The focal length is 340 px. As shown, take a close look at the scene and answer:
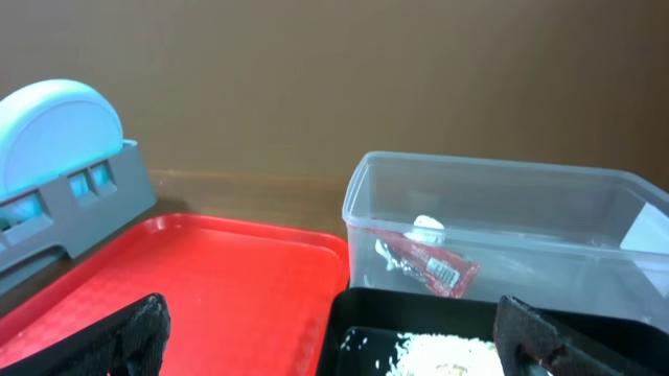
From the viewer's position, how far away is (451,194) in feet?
1.426

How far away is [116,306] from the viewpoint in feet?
1.118

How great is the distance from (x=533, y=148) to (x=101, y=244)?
26.24 inches

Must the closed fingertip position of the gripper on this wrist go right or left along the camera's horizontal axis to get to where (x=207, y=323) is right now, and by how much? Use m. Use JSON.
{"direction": "left", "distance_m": 0.118}

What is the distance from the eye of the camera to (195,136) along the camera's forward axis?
2.083ft

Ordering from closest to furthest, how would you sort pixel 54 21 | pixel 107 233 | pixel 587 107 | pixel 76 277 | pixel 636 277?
pixel 636 277
pixel 76 277
pixel 107 233
pixel 587 107
pixel 54 21

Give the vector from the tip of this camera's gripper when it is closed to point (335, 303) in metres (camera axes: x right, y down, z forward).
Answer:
(0.003, 0.066, 0.200)

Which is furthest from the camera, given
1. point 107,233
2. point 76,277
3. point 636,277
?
point 107,233

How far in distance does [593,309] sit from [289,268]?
0.292 metres

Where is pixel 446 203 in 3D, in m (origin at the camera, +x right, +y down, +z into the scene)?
(0.150, 0.021, 0.441)

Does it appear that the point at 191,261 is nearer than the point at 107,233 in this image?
Yes

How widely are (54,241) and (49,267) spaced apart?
34 millimetres

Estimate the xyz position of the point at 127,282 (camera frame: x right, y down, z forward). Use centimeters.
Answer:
(-22.6, 10.6, 37.2)

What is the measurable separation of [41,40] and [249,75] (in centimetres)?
38.2

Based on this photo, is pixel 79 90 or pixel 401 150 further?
pixel 401 150

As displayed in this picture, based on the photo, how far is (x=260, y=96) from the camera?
23.15 inches

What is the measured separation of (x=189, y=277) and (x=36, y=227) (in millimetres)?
180

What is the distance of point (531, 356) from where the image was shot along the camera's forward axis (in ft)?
0.258

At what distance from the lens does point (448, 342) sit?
299mm

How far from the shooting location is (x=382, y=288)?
0.335 metres

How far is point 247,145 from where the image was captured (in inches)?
24.79

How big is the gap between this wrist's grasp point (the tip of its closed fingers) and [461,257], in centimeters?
22.4

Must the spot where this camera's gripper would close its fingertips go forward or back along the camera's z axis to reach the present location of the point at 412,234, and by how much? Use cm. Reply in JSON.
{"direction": "forward", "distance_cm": 19.3}

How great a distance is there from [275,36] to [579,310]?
1.730 feet

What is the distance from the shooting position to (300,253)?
42.0 cm

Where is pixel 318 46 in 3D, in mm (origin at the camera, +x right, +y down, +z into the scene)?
(-21, -225, 541)

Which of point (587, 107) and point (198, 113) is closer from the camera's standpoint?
point (587, 107)
